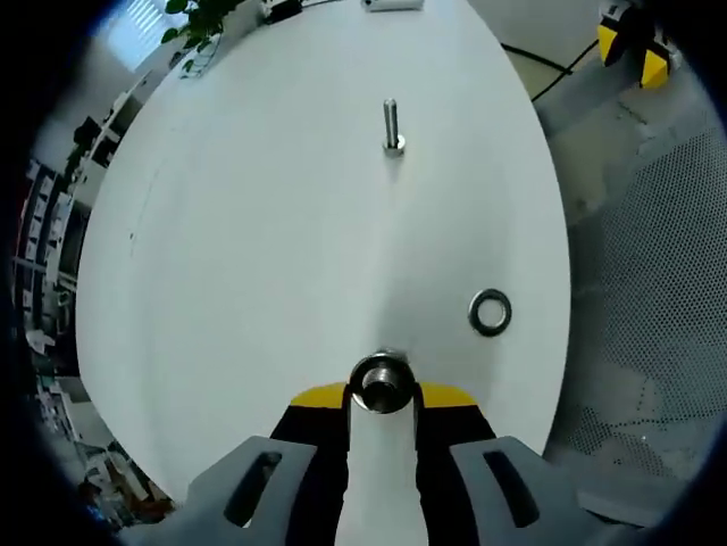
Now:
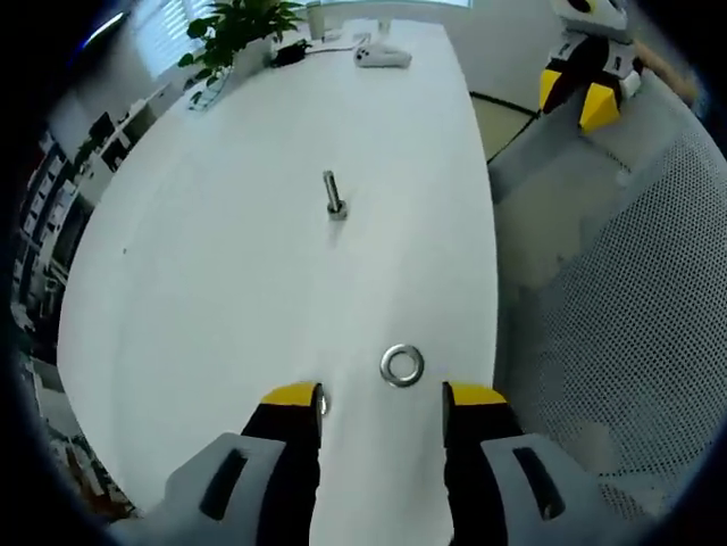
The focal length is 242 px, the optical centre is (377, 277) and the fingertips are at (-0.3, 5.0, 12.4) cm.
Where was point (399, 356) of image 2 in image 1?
[486, 302]
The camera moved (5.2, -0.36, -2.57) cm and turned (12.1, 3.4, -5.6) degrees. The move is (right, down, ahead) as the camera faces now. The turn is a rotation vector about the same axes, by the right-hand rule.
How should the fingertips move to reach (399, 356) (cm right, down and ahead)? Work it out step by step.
Match in image 1: (486, 302)
Lens distortion: too large to triangulate
Depth by eye ≈ 19.4 cm
Right of the camera ≈ 1.8 cm
Down from the camera ≈ 6.7 cm
From the fingertips = (right, down, depth) - fingertips = (1.8, 6.7, 19.4) - (-0.3, 5.0, 12.4) = (2.1, 1.7, 7.0) cm
Is that point where the fingertips would close? no
